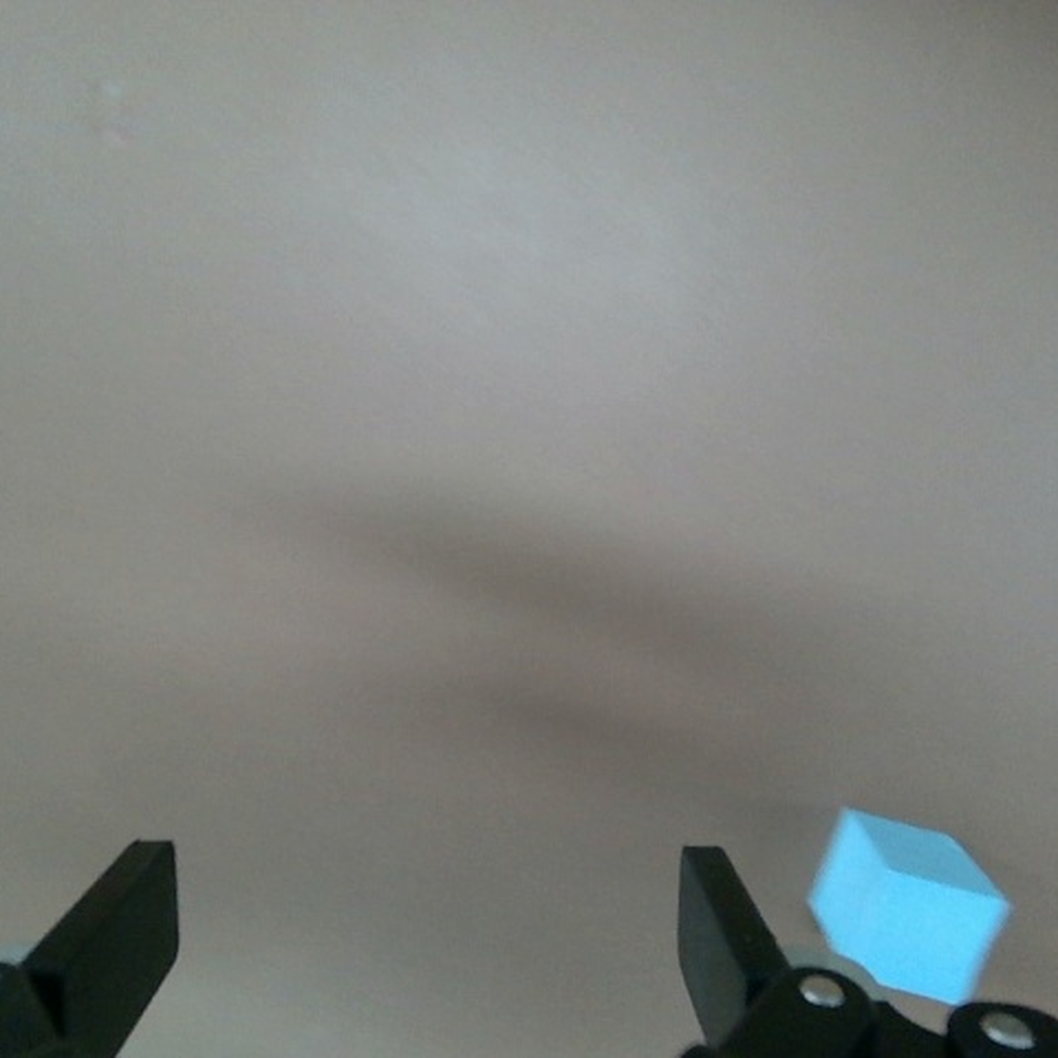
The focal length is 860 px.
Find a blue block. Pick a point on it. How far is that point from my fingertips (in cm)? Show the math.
Where the fingertips would meet: at (431, 861), depth ≈ 16.4 cm
Blue block: at (907, 904), depth ≈ 41.8 cm
Forward = object depth − fingertip depth = 41.8 − 16.4 = 25.4 cm
Right of the fingertips ≈ 21.8 cm
Down from the fingertips ≈ 11.9 cm
Straight-line distance = √(forward² + right² + down²) = √(25.4² + 21.8² + 11.9²) = 35.5 cm
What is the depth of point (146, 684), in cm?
47.4
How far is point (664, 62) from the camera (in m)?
0.39
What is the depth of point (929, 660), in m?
0.45
